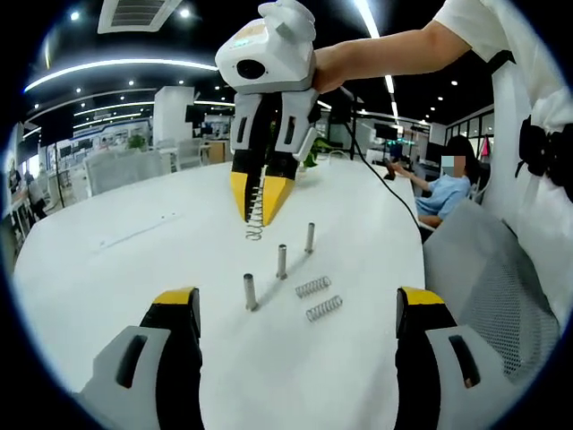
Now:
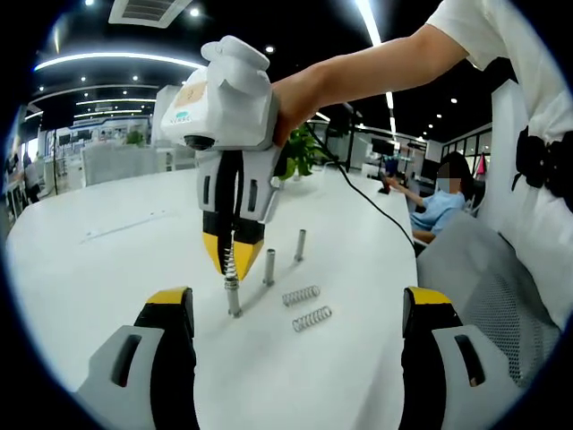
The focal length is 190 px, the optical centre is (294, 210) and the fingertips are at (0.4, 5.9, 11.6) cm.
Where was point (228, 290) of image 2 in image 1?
[246, 287]
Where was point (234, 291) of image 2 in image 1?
[250, 287]
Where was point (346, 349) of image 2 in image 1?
[357, 336]
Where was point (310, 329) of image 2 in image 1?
[322, 318]
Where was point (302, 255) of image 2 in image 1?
[312, 248]
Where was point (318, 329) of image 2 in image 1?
[330, 318]
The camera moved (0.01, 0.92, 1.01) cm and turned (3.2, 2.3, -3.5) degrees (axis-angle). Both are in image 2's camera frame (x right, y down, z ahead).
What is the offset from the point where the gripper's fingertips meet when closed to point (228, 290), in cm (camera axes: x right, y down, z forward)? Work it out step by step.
Same point in image 1: (246, 287)
Lens distortion: too large to triangulate
Depth by eye: about 18.3 cm
Right of the camera: about -7.1 cm
Down from the camera: about 8.7 cm
Offset = (right, down, depth) - fingertips = (-7.1, 8.7, 18.3) - (0.4, 5.9, 11.6) = (-7.5, 2.8, 6.7) cm
Between the fingers? no
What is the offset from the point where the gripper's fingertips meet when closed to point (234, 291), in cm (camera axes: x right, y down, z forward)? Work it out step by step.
Same point in image 1: (250, 287)
Lens distortion: small
With the camera's turn undone = (250, 287) rotated by (-3.2, -2.3, 3.5) degrees = (236, 297)
Parallax in y = 297 - 291 = 6 px, too small to triangulate
Depth by eye: about 18.4 cm
Right of the camera: about -6.5 cm
Down from the camera: about 8.8 cm
Offset = (right, down, depth) - fingertips = (-6.5, 8.8, 18.4) - (0.4, 5.9, 11.6) = (-6.9, 2.9, 6.8) cm
Between the fingers? no
